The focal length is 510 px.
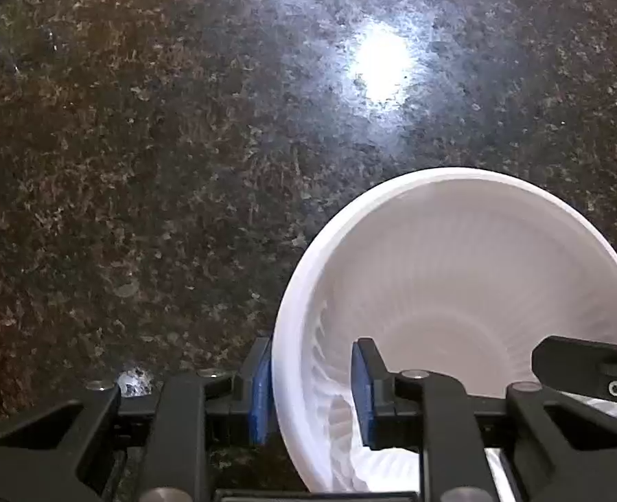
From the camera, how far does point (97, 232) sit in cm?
22.4

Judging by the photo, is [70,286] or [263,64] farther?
[263,64]

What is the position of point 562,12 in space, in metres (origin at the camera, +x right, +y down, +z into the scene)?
(0.202, -0.188, 0.340)

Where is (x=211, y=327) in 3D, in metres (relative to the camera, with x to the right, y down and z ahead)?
(-0.041, 0.032, 0.213)

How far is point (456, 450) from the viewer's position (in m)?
0.072

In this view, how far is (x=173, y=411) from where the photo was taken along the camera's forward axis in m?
0.084

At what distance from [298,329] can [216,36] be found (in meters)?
0.215

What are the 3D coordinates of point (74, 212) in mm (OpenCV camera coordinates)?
(-112, -18, 227)

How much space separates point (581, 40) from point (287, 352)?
0.346m

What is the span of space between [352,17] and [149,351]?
0.233 m

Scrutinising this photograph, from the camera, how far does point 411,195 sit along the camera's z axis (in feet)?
0.529

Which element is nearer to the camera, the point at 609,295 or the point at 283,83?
the point at 609,295

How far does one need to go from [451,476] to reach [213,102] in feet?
0.773

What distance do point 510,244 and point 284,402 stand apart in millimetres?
103

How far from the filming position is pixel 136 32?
27.7cm

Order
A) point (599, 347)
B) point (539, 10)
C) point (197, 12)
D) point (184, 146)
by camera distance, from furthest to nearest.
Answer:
point (539, 10), point (197, 12), point (184, 146), point (599, 347)

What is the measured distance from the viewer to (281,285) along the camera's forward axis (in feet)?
0.736

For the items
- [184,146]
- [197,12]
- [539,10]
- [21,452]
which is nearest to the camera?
[21,452]

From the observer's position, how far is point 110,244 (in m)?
0.223

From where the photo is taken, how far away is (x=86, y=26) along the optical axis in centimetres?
27.7

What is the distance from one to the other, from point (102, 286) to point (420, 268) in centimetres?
13.6

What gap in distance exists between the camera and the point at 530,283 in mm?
180

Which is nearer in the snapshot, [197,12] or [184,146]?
[184,146]
